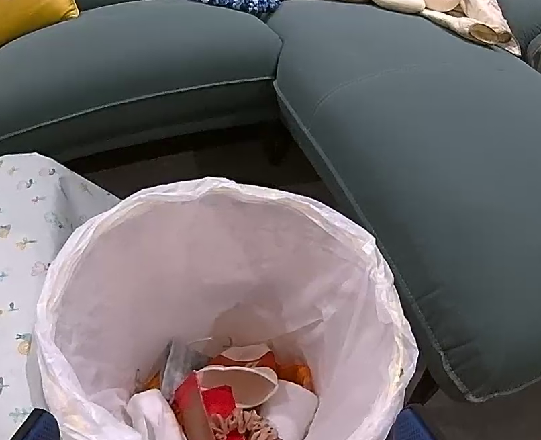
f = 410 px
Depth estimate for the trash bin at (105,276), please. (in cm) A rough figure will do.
That's 31 cm.
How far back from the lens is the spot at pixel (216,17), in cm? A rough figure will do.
89 cm from the camera.
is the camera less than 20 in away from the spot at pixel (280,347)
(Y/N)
Y
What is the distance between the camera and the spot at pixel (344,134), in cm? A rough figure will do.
63 cm or so.
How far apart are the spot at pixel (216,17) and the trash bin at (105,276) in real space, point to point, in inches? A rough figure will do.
About 31 in, straight-line.
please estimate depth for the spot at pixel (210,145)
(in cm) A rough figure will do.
Roughly 119 cm.
